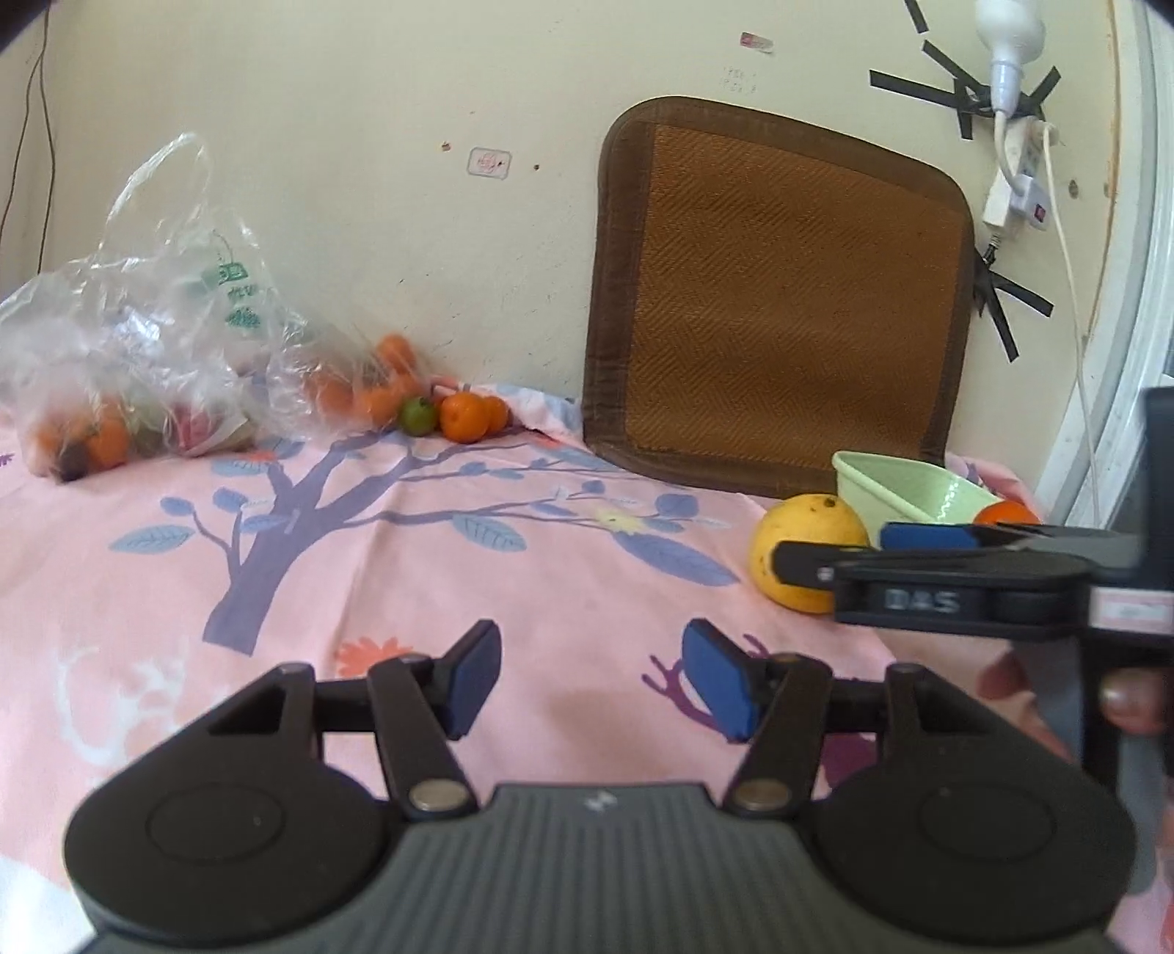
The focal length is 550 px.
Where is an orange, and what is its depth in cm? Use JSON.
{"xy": [462, 412], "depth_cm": 38.5}
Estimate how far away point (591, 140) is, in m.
0.375
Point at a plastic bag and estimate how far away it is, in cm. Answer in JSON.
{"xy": [165, 343], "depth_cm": 26.5}
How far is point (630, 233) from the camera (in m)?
0.406
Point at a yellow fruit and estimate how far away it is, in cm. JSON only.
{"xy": [808, 518], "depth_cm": 24.8}
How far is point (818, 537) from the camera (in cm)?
24.3
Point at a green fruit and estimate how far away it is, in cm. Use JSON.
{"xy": [417, 415], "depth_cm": 37.7}
